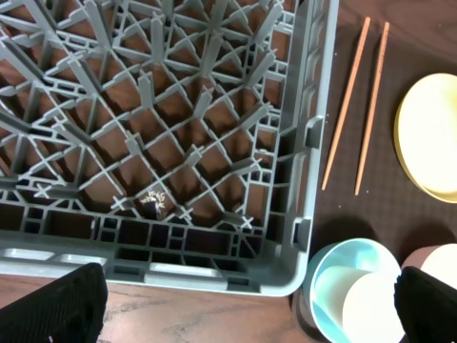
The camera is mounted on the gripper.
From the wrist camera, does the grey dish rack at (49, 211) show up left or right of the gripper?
My answer: left.
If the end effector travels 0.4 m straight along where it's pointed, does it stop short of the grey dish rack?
no
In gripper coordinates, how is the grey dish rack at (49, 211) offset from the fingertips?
Move 0.194 m left, 0.091 m down and 0.177 m forward.
